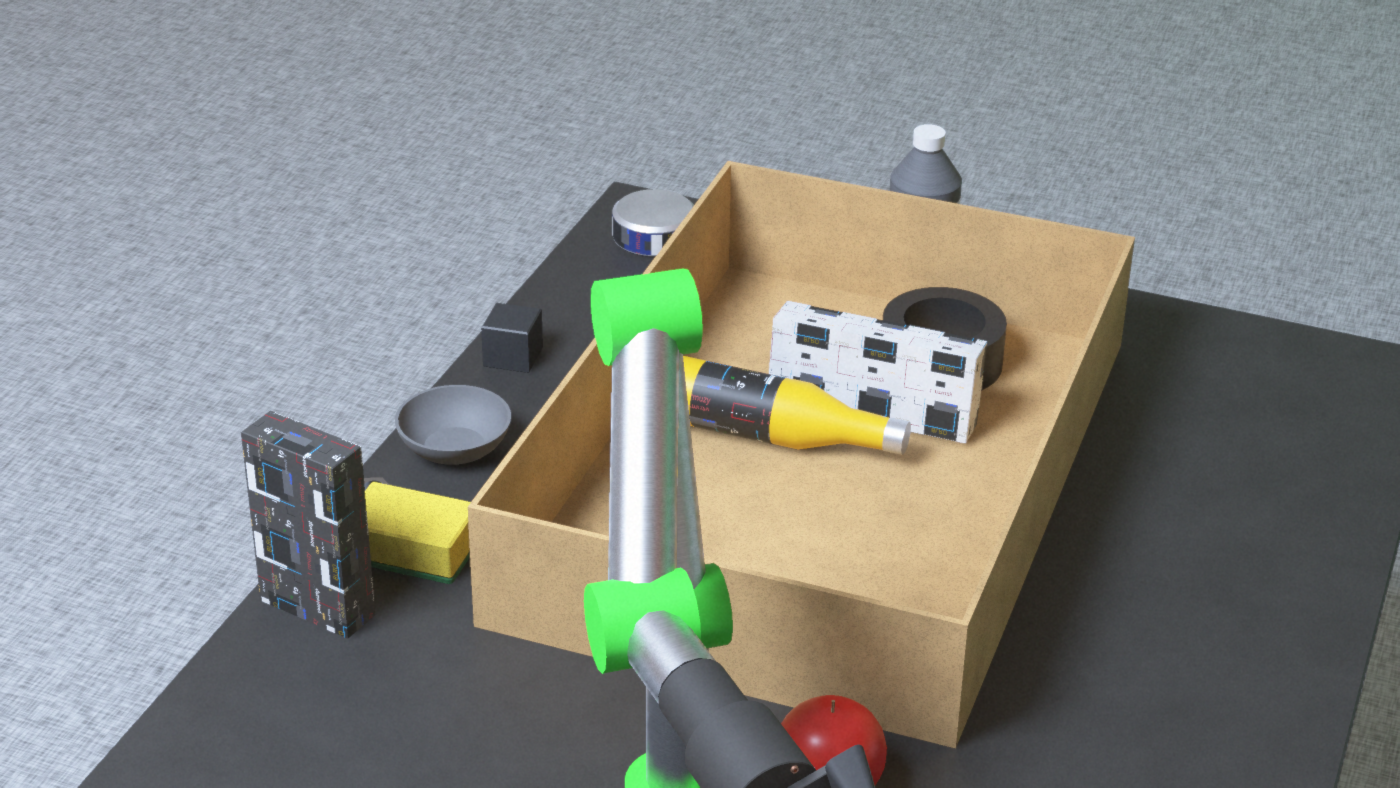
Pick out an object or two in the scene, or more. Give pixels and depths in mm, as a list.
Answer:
- bottle [782, 410]: 2090 mm
- box [883, 367]: 2123 mm

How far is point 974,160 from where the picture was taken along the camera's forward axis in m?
3.845

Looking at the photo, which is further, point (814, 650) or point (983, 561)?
point (983, 561)

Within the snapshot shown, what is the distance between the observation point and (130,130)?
3.894 metres

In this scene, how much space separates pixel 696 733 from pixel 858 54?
2.875 m

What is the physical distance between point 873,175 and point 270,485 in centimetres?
207.4

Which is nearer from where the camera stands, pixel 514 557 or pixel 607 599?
pixel 607 599

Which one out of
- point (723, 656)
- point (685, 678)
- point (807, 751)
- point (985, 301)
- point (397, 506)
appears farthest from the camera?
point (985, 301)

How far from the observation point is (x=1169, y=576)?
78.17 inches

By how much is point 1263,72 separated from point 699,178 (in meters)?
1.050

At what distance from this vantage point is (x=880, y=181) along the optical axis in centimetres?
378.4

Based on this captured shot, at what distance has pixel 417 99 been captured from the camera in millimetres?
3997

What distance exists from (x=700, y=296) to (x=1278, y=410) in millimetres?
554

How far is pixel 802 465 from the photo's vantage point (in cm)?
210.4

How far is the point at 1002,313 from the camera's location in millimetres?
2226

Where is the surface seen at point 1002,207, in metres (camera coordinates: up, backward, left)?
(0.290, -3.720, -0.471)

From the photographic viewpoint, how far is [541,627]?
74.61 inches

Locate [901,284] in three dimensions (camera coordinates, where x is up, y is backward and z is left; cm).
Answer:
(10.6, -232.0, -19.6)
